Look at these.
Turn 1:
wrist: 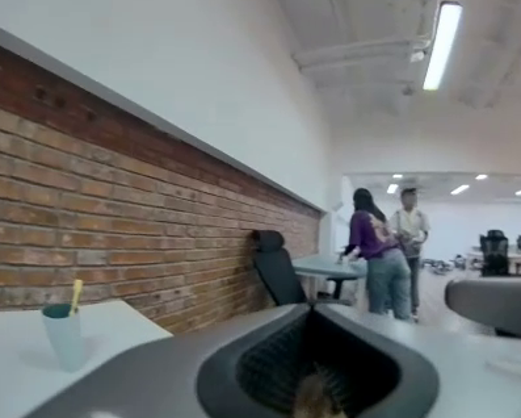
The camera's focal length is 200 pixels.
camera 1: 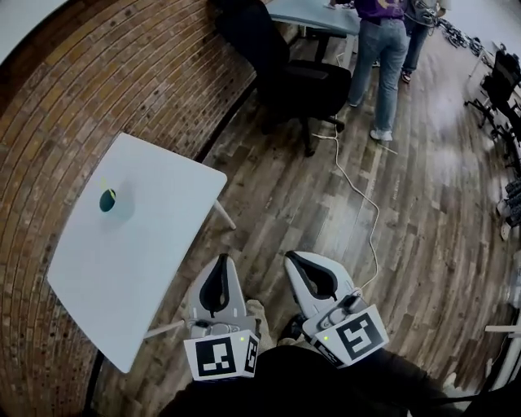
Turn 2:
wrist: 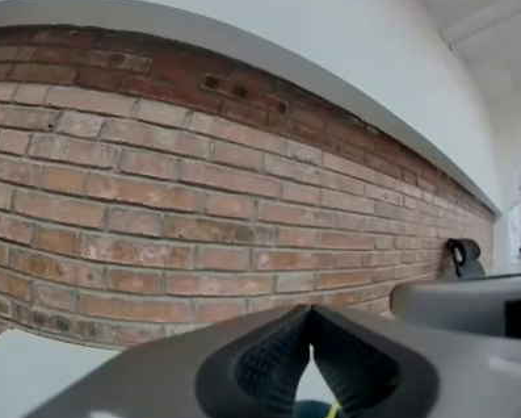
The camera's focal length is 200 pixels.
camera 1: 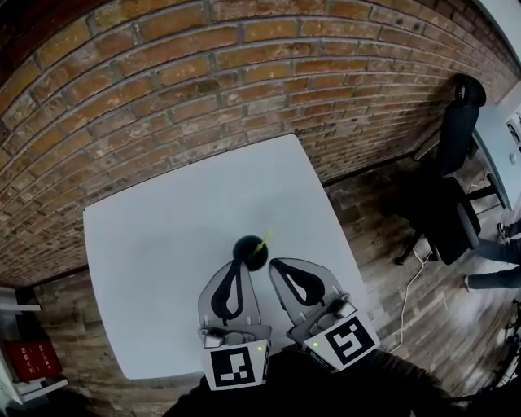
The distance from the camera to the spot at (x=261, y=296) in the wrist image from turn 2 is 0.4 m.
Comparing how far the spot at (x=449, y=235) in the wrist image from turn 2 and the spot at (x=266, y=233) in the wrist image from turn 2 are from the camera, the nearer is the spot at (x=266, y=233) in the wrist image from turn 2.
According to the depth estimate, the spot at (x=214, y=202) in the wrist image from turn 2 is 0.4 m from the camera.
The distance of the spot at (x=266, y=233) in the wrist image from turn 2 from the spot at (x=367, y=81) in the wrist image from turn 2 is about 0.5 m.
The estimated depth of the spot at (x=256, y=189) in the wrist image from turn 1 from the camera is 1.5 m.
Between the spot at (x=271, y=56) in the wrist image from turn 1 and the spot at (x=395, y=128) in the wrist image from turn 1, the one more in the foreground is the spot at (x=271, y=56) in the wrist image from turn 1.
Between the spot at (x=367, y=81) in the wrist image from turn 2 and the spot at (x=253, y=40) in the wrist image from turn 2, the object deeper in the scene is the spot at (x=367, y=81) in the wrist image from turn 2.
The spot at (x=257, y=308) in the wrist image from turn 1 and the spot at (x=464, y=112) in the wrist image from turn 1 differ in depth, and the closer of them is the spot at (x=257, y=308) in the wrist image from turn 1.
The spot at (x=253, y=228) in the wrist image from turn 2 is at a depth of 0.4 m.
